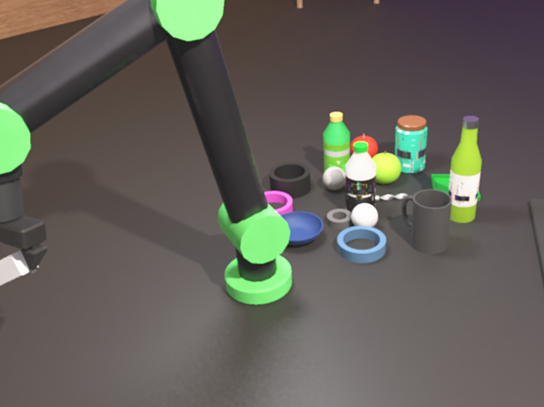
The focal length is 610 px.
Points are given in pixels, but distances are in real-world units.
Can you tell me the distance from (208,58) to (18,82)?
26.7 centimetres

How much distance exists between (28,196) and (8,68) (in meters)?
1.20

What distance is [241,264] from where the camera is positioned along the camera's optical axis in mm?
1132

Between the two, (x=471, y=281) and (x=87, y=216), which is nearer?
(x=471, y=281)

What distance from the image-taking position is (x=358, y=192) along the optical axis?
132.2cm

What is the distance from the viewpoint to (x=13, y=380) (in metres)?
1.01

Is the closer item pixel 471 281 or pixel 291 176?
pixel 471 281

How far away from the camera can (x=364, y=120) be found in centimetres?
182.2

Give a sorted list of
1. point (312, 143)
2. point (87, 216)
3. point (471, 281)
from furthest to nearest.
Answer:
1. point (312, 143)
2. point (87, 216)
3. point (471, 281)

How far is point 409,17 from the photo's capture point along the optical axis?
2.76m

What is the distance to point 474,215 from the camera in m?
1.33

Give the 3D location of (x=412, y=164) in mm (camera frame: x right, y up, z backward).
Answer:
(345, 96, -1502)

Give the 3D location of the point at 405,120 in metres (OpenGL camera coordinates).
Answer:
(0.325, 0.204, -1.487)

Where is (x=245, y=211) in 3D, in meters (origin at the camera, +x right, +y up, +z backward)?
(-0.045, -0.014, -1.053)

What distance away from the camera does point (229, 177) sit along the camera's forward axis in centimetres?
101.1

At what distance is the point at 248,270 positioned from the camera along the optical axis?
3.705 feet

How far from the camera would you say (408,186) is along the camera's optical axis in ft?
4.83

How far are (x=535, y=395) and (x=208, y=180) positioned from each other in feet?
3.05

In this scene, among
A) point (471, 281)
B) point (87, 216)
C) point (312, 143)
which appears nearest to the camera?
point (471, 281)

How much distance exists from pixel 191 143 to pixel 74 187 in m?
0.36

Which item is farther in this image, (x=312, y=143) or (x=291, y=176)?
(x=312, y=143)

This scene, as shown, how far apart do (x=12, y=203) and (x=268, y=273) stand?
0.47 m

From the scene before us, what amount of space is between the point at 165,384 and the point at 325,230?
510mm
